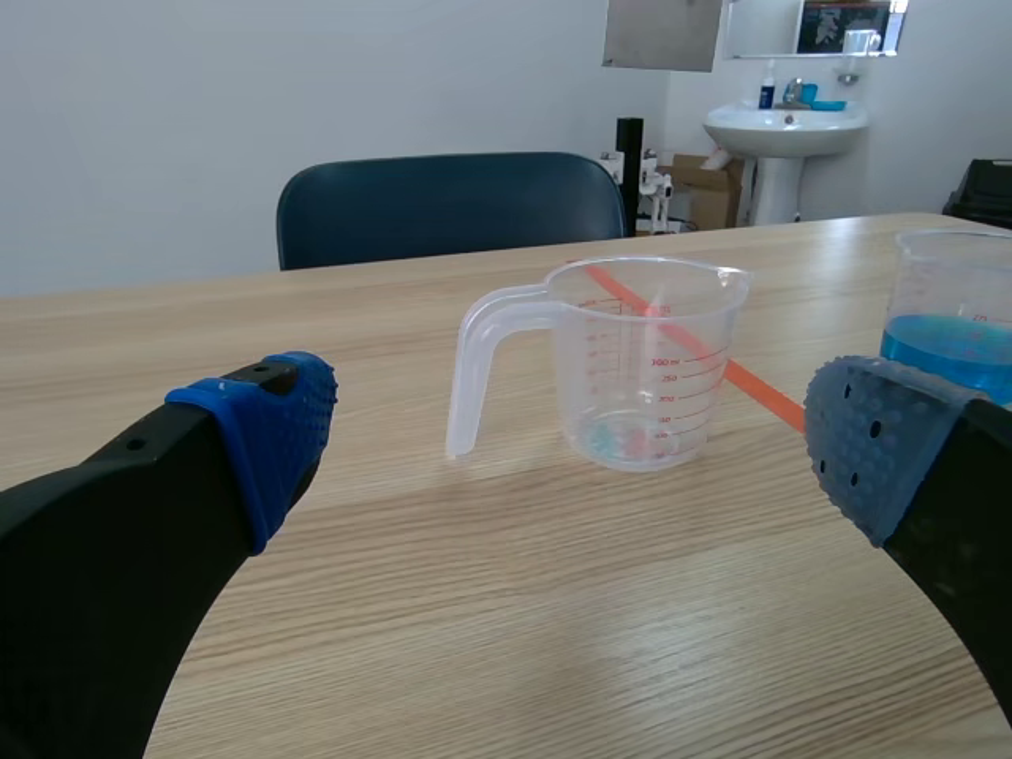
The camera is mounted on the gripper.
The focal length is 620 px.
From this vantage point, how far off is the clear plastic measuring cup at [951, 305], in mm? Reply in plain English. The camera sees the clear plastic measuring cup at [951, 305] at a depth of 330 millimetres.
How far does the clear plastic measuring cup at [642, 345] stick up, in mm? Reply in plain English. In this pose, the height of the clear plastic measuring cup at [642, 345] is 87 millimetres.
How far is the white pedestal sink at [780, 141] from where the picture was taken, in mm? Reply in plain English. The white pedestal sink at [780, 141] appears at a camera distance of 2271 millimetres.
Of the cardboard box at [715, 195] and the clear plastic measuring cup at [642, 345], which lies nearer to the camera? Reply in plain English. For the cardboard box at [715, 195] versus the clear plastic measuring cup at [642, 345], closer to the camera is the clear plastic measuring cup.
